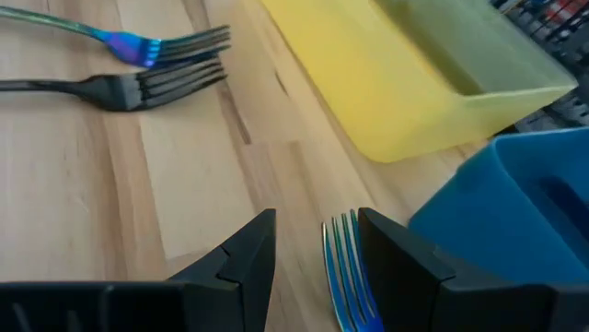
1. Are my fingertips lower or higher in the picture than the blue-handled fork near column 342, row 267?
higher
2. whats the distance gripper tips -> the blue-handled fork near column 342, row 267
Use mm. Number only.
38
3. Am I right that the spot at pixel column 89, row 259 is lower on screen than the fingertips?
yes
